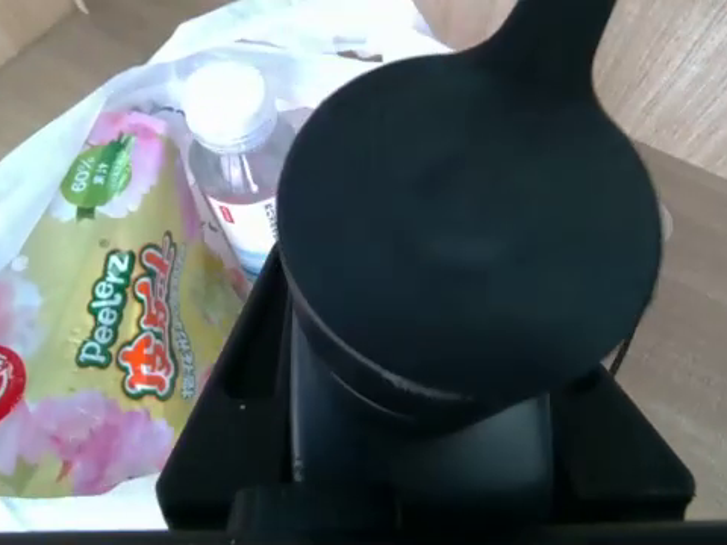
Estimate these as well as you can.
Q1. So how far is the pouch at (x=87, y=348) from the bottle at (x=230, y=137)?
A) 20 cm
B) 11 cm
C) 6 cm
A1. B) 11 cm

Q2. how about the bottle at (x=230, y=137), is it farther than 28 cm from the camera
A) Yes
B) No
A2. B) No

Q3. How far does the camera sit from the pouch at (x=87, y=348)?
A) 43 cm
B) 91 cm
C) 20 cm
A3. C) 20 cm

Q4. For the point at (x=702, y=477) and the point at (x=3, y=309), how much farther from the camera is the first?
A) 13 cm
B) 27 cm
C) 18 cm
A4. A) 13 cm

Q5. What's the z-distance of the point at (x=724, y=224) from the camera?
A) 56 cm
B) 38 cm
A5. B) 38 cm

